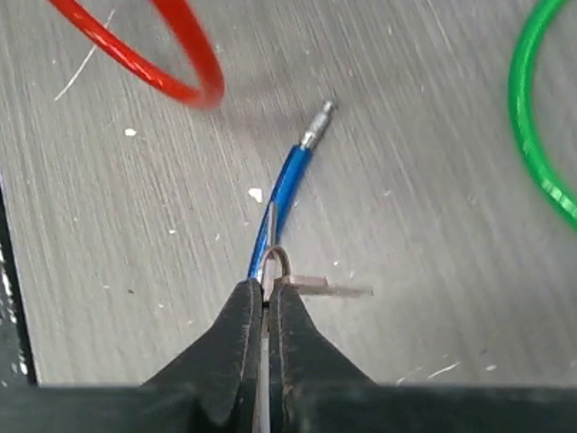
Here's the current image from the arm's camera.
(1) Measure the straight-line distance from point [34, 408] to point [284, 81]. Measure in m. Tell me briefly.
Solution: I'd say 0.347 meters.
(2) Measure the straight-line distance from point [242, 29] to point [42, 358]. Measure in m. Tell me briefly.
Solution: I'd say 0.268 meters.
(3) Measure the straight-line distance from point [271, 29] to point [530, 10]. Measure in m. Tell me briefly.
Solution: I'd say 0.158 meters.
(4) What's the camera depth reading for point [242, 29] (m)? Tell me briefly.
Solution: I'd estimate 0.379 meters.
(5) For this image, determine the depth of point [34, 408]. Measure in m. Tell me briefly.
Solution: Depth: 0.033 meters.
